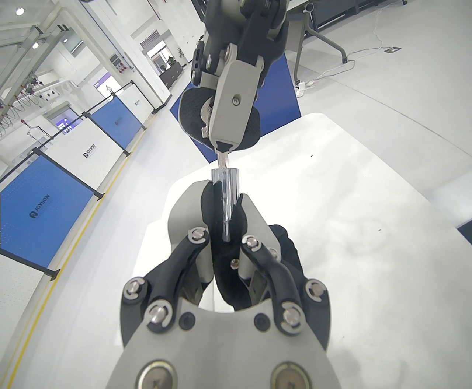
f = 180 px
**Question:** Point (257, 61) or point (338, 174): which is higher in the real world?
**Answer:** point (257, 61)

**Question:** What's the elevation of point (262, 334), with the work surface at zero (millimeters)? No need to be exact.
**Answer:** 241 mm

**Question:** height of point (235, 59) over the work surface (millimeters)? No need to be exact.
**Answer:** 295 mm

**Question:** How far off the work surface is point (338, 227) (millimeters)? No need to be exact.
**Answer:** 0 mm

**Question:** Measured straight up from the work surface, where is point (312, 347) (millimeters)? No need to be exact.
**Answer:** 235 mm

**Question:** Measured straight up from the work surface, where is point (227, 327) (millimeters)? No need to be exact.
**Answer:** 247 mm

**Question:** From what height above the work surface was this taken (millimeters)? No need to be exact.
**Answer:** 309 mm

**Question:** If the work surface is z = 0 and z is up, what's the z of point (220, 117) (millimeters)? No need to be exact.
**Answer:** 276 mm

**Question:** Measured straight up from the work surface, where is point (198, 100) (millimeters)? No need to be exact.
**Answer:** 286 mm

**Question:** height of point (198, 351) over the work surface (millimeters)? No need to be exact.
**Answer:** 252 mm

